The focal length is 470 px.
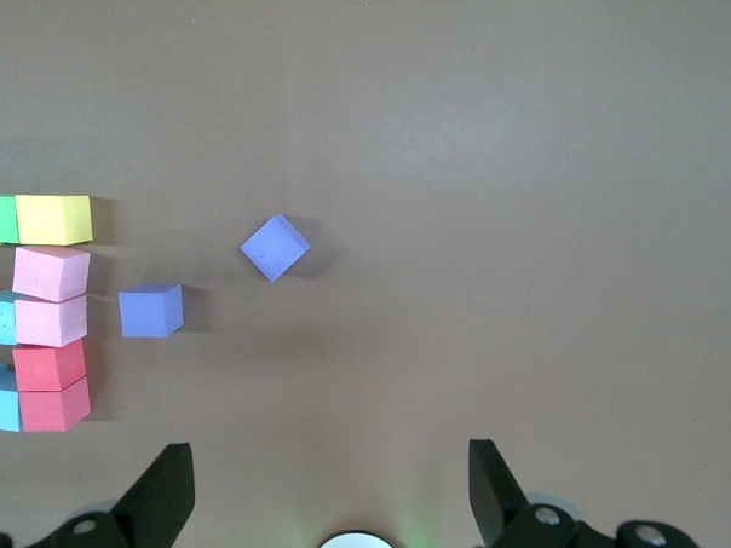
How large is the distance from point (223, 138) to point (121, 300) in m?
0.252

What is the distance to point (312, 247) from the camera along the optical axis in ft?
2.133

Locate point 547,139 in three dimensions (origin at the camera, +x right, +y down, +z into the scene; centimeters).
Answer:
(24.1, -17.8, 62.0)

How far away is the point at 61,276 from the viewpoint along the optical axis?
0.607m

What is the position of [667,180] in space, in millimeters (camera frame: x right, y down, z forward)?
(404, -125, 626)

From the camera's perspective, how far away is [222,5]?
0.598 m

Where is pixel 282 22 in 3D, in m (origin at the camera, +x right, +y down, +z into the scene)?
(-0.106, -0.323, 0.600)

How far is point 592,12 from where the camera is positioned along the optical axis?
59.2 cm

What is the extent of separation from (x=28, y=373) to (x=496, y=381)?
2.147ft

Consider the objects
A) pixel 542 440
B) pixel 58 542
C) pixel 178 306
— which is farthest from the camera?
pixel 542 440

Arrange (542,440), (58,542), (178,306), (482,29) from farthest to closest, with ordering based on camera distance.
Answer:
(542,440), (178,306), (482,29), (58,542)

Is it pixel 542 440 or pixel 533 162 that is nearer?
pixel 533 162

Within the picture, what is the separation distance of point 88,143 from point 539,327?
67.3 centimetres

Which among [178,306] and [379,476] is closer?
[178,306]

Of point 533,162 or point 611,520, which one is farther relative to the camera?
point 611,520

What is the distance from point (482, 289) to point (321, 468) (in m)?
0.364

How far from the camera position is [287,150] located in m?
0.628

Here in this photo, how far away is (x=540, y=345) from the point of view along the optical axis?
0.669 meters

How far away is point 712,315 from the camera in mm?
656

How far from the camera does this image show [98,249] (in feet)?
2.155

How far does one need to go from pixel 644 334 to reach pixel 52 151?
86.3 cm

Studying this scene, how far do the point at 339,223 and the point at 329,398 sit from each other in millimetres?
258

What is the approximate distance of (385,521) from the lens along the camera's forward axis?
0.723m
